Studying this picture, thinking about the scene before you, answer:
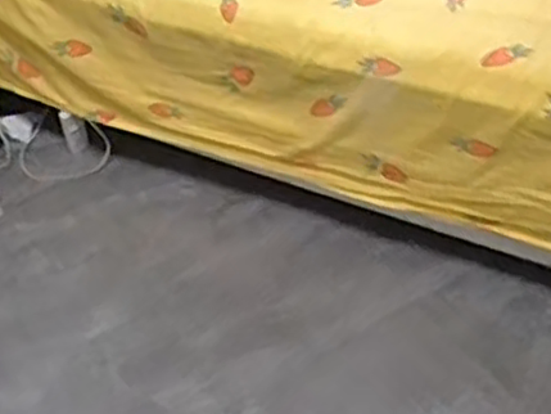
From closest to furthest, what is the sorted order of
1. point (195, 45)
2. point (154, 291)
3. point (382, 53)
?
point (382, 53) < point (195, 45) < point (154, 291)

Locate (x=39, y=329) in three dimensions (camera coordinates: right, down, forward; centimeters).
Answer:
(-46.1, 23.8, 162.7)

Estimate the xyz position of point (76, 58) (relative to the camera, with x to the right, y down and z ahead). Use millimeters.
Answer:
(-402, -300, 1635)

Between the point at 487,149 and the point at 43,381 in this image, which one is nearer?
the point at 487,149

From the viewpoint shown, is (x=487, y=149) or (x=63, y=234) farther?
(x=63, y=234)

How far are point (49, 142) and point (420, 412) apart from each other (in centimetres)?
99.2

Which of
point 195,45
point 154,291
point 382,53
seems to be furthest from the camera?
point 154,291

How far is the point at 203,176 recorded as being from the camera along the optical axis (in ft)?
5.939

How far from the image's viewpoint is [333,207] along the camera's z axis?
5.630 feet

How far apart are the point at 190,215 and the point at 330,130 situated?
428 mm

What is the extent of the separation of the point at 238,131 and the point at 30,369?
599 mm

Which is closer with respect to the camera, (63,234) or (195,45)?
(195,45)

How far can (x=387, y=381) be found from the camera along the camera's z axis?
1.456 m

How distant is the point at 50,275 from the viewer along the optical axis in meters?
1.684

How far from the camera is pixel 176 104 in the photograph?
1.613 m

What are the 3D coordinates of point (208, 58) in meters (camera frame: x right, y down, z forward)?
(-0.125, -0.278, 1.512)

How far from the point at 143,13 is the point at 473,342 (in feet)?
2.853

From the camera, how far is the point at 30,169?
1817 mm

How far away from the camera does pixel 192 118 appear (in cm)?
162.0

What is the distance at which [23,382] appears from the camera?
1.567m

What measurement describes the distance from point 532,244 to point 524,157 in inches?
8.26

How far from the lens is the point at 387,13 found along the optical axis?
4.532ft

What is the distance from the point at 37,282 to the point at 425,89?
879mm
